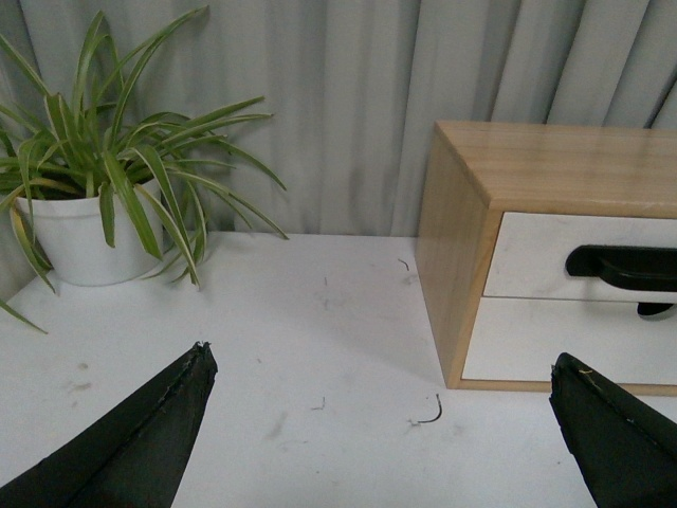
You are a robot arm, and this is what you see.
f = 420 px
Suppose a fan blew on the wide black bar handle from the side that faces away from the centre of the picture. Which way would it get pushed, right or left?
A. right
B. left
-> B.
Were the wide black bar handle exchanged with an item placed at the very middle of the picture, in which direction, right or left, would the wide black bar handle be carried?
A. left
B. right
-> A.
